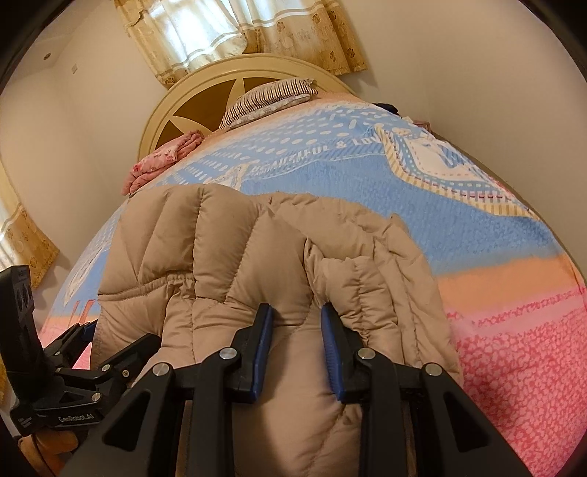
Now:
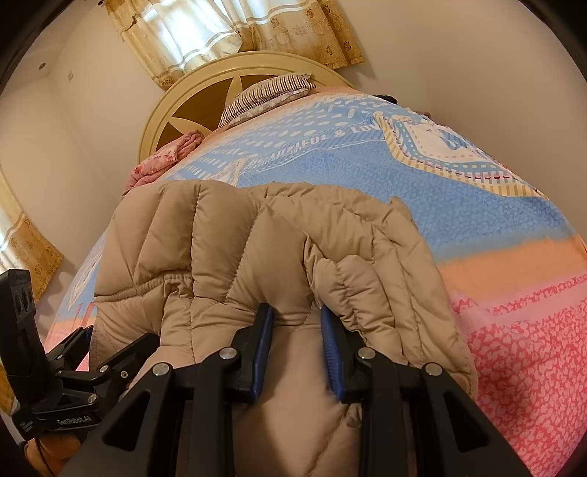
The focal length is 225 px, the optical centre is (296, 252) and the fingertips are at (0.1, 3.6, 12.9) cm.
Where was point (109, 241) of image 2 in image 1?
[115, 242]
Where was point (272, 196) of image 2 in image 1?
[276, 204]
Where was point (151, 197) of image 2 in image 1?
[156, 200]
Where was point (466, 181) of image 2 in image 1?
[461, 200]
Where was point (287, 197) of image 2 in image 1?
[291, 205]
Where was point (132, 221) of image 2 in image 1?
[138, 223]
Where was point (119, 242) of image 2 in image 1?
[125, 244]
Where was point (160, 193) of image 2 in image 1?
[164, 196]
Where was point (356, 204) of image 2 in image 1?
[357, 216]
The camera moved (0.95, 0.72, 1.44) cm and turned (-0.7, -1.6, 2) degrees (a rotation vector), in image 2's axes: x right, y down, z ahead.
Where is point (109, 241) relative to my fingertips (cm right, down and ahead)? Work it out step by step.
In image 1: (115, 242)
Lens distortion: too large to triangulate
Estimated depth ≈ 14.2 cm
Right of the camera ≈ -15.9 cm
Down from the camera ≈ -0.9 cm
Offset = (right, down, depth) - fingertips = (-15.9, -0.9, 14.2) - (0.1, 3.6, 12.9) = (-16.0, -4.5, 1.3) cm
Is that point where the fingertips would close? no
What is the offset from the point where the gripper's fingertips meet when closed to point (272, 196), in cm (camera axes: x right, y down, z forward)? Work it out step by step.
In image 1: (276, 204)
Lens distortion: small
Without the rotation = (276, 204) rotated by (0.7, 1.6, -2) degrees = (281, 202)
Parallax in x = 281 - 272 = 9 px, too small to triangulate
Estimated depth ≈ 15.3 cm
Right of the camera = (x - centre x) * depth / focal length = (272 - 296) * 15.3 / 225 = -1.6 cm
Down from the camera = (y - centre y) * depth / focal length = (196 - 252) * 15.3 / 225 = -3.8 cm
Offset = (right, down, depth) - fingertips = (-1.6, -3.8, 15.3) - (0.1, 3.6, 12.9) = (-1.7, -7.4, 2.4) cm
Is that point where the fingertips would close? no
